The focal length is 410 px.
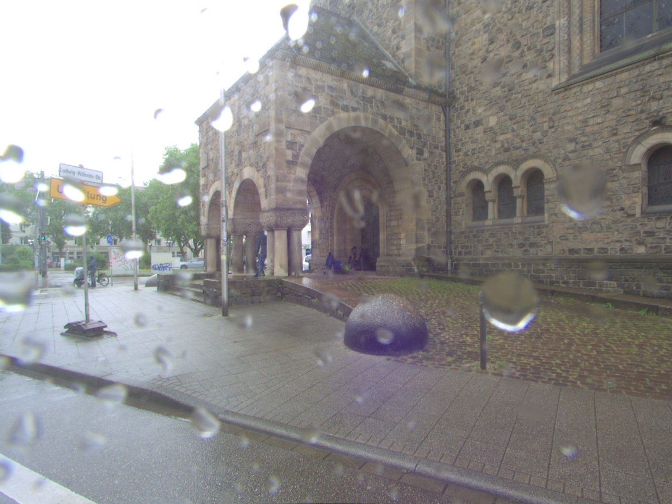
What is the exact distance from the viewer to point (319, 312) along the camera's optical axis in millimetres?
9284

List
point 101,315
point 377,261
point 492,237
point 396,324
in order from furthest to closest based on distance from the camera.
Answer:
1. point 377,261
2. point 492,237
3. point 101,315
4. point 396,324

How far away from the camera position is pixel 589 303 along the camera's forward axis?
29.7 ft

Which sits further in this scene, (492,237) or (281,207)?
(492,237)

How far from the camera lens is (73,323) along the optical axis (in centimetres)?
871

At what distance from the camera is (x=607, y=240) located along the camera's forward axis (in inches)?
437

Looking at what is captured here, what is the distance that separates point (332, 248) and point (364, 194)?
2.85 metres

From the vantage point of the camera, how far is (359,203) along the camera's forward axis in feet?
59.5

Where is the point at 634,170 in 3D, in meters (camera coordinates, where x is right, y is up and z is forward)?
(7.55, 1.99, 10.63)

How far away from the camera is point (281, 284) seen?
11303 mm

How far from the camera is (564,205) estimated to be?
12.0 m

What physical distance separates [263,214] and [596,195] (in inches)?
361

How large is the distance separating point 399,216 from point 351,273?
11.6 feet

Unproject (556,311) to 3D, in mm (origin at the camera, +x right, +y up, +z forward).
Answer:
(4488, -1163, 8475)

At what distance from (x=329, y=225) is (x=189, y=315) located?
10361 mm

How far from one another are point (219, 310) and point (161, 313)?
54.8 inches

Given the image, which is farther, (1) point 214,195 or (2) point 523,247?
(1) point 214,195

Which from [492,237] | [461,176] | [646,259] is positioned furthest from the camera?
[461,176]

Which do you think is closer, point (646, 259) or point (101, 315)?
point (101, 315)

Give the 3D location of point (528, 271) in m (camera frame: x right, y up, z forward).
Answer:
(5.91, -0.59, 12.73)

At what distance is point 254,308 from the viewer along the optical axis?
9.95m

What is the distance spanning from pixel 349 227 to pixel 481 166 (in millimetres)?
6270

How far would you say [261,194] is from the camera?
12.2m
